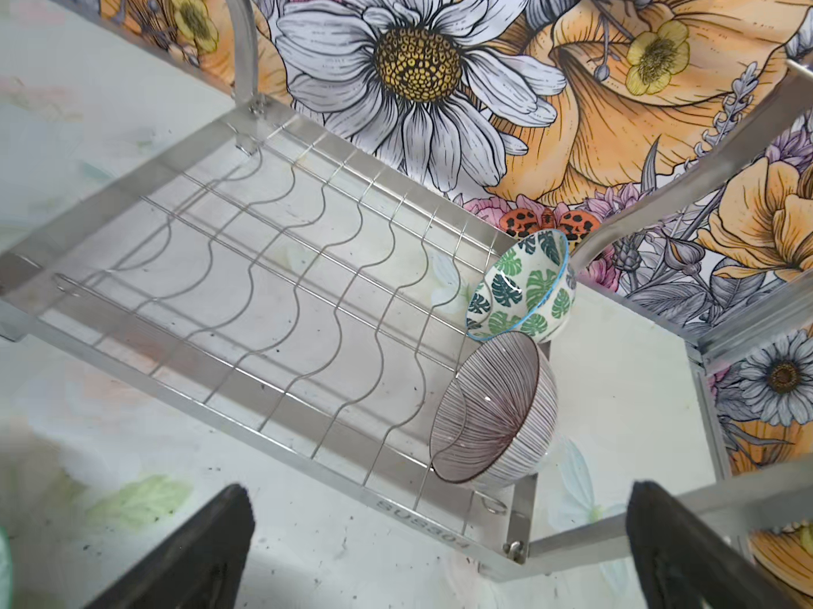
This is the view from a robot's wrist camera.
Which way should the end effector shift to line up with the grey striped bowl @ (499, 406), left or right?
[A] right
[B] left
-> A
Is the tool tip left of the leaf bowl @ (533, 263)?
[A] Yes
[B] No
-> A
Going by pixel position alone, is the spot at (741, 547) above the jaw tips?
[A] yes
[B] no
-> B
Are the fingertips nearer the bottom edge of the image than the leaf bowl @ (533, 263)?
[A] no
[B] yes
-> B
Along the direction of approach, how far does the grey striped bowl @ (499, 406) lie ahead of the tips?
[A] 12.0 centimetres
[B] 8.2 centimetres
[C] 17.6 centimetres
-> C
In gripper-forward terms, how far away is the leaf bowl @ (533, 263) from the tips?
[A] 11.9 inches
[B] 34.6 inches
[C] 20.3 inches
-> A
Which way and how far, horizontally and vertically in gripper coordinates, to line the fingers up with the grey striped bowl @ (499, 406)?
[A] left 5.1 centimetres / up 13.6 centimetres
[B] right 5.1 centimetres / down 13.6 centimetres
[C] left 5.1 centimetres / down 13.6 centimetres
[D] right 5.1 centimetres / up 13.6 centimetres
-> B
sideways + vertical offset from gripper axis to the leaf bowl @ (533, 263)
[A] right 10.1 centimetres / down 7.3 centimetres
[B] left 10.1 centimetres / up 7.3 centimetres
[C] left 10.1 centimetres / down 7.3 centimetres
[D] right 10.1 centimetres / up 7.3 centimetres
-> A
